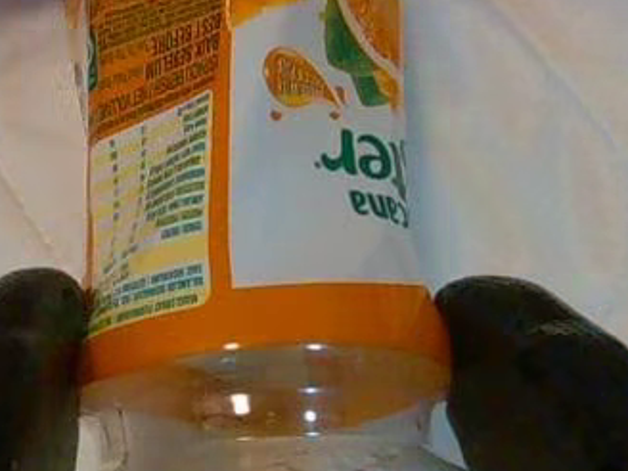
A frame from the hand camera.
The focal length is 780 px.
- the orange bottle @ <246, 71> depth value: 4 inches
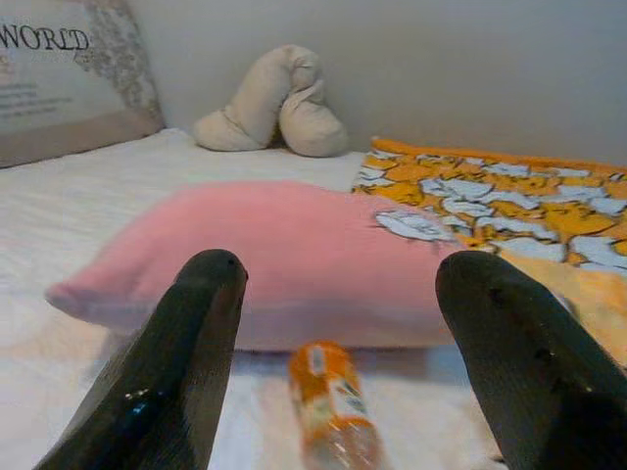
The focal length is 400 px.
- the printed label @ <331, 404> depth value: 11 inches
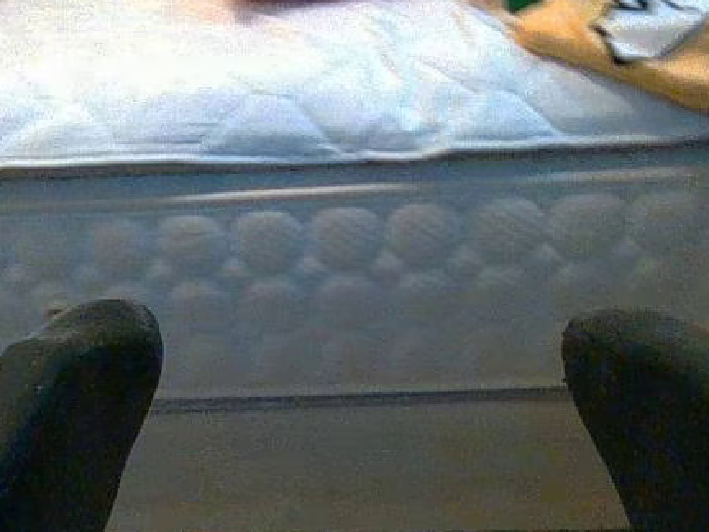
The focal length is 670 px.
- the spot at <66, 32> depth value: 27 inches
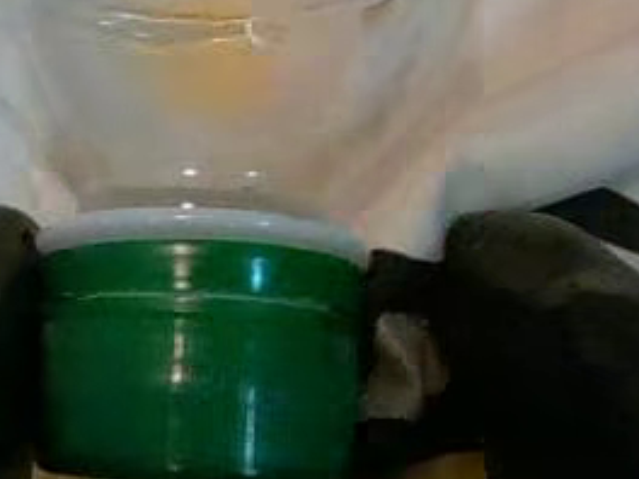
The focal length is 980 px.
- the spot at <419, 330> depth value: 4 inches
